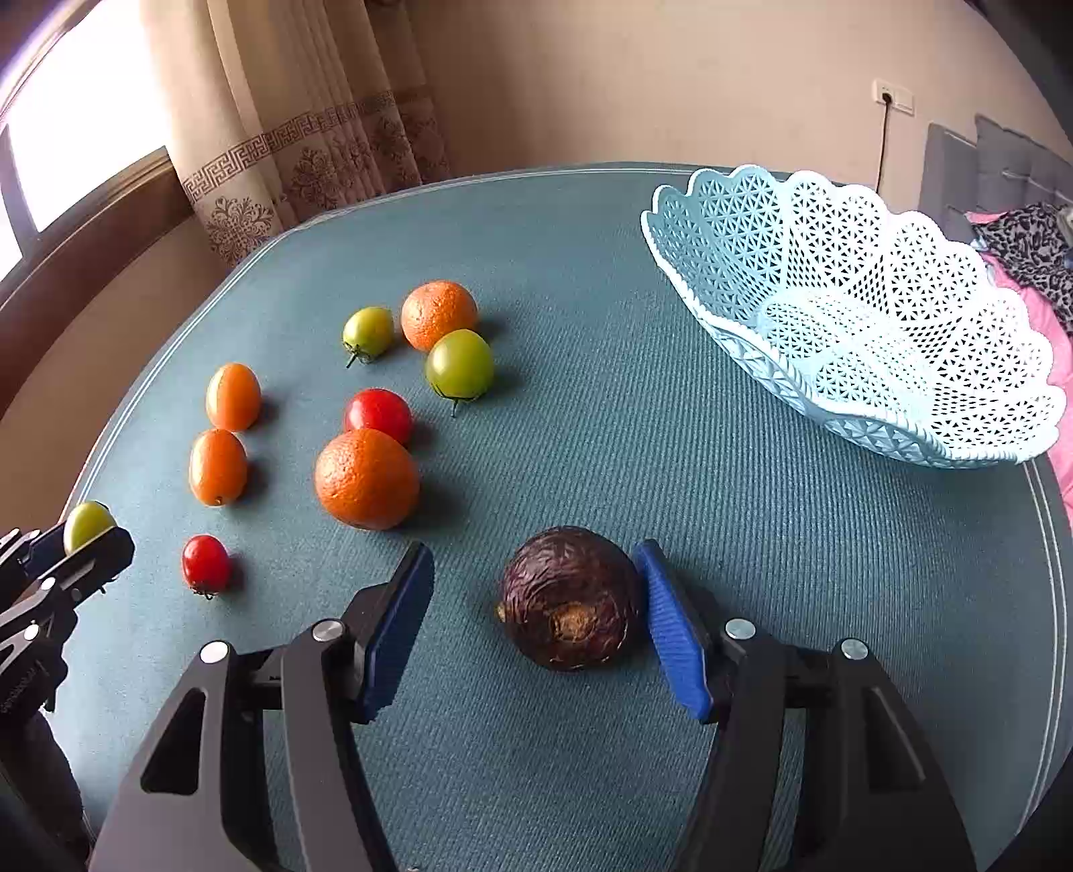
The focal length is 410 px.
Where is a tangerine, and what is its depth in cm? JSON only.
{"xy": [441, 307], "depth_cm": 18.9}
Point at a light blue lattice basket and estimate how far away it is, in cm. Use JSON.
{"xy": [873, 322], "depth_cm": 16.3}
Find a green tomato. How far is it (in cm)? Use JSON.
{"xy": [370, 331], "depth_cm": 20.8}
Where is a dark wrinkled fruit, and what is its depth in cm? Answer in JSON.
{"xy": [571, 594], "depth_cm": 9.7}
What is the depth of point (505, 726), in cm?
10.1
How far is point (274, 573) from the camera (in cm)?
14.6
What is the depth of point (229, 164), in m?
0.415
